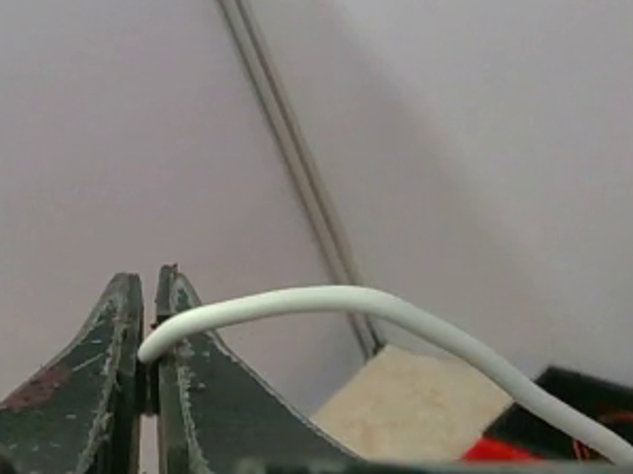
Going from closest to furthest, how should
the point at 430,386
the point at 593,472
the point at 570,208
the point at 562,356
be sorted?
the point at 593,472 < the point at 570,208 < the point at 562,356 < the point at 430,386

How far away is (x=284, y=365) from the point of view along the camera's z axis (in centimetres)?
115.4

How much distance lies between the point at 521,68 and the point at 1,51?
53.4 centimetres

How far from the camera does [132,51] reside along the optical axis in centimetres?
95.1

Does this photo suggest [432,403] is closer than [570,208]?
No

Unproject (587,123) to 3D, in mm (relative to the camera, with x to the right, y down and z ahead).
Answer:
(250, -108, 822)

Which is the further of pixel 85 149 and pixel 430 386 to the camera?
pixel 430 386

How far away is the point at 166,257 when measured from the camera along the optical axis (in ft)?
3.31

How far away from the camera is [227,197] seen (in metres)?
1.06

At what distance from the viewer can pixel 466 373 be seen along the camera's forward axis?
1100mm

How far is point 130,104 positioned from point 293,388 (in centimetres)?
45.7

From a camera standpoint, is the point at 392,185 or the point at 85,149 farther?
the point at 392,185

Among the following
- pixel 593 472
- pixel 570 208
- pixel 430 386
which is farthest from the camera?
pixel 430 386

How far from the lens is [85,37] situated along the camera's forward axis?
90.8 cm

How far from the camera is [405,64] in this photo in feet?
3.05

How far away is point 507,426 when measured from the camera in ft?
2.90

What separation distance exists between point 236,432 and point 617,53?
75.4 cm

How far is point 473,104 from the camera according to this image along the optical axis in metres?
0.90

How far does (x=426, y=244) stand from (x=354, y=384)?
0.734ft

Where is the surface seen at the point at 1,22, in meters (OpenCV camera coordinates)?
(-0.337, -0.231, 0.839)

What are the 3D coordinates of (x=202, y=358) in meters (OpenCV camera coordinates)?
(-0.015, 0.015, 0.106)

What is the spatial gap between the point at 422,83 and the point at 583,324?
12.38 inches

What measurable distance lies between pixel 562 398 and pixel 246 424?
88.8 cm
